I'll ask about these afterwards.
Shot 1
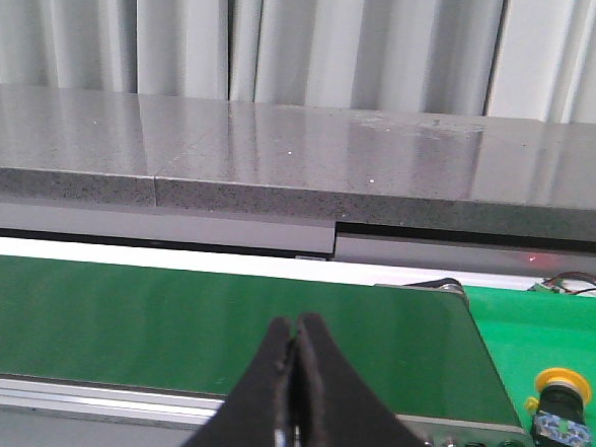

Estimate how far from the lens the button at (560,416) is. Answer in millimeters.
356 mm
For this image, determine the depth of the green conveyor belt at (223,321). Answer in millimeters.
371 mm
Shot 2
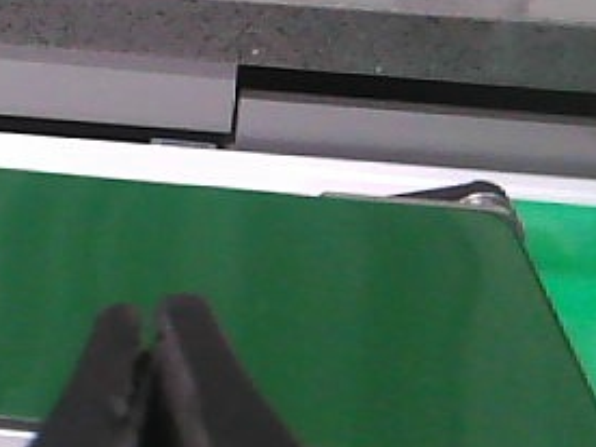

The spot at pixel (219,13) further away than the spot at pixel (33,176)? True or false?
True
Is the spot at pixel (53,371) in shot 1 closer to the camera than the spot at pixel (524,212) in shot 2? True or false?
True
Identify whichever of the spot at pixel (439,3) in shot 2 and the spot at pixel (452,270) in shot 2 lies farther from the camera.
The spot at pixel (439,3) in shot 2
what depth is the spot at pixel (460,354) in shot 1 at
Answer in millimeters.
351 mm
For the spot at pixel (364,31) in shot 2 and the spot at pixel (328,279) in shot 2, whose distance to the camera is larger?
The spot at pixel (364,31) in shot 2
